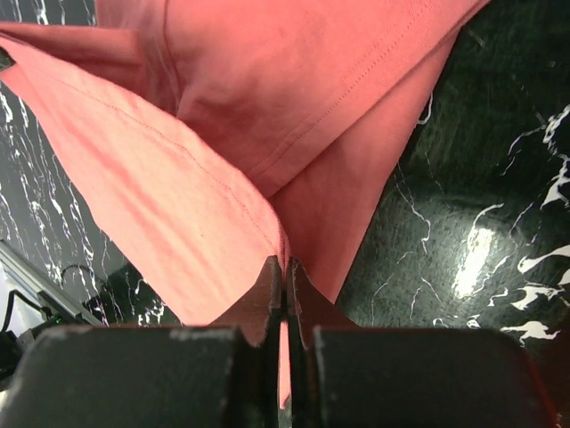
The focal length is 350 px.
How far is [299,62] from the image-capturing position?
7.03 inches

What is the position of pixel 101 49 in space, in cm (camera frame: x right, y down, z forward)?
(-11.2, -10.0, 20.6)

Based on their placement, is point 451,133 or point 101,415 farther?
point 451,133

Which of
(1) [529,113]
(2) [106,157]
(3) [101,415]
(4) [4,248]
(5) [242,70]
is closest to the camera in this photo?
(3) [101,415]

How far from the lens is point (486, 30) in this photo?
0.450ft

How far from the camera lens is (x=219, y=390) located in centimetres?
3.2

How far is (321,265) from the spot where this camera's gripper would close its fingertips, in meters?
0.06

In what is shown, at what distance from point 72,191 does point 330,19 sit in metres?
0.38

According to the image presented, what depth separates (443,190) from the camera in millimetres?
168

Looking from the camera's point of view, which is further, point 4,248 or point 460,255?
point 4,248

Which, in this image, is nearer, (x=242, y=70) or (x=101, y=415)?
(x=101, y=415)

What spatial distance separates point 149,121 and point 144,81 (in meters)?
0.06

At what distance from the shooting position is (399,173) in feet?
0.58

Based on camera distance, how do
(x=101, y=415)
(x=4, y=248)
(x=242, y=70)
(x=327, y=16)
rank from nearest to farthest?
(x=101, y=415) → (x=327, y=16) → (x=242, y=70) → (x=4, y=248)

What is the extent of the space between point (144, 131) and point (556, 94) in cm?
18.9

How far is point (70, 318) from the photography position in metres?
0.58

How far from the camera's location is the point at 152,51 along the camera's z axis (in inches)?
8.70

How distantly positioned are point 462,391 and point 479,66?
15.1cm

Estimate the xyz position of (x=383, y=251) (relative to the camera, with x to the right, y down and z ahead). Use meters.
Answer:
(0.054, 0.019, 0.198)

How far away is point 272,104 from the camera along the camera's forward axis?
19.3cm

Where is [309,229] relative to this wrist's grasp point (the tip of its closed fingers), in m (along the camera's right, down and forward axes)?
(0.014, -0.013, 0.051)

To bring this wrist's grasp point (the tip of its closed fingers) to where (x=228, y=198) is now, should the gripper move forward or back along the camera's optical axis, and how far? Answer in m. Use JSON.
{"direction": "forward", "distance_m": 0.023}

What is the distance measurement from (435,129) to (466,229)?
0.05 metres

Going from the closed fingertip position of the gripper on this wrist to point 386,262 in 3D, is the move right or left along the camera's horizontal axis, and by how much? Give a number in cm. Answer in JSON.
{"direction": "right", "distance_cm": 5.8}

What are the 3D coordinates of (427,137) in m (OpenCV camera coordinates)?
(0.065, -0.038, 0.164)

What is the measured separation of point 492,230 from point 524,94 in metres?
0.06

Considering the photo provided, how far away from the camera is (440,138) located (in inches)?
6.33
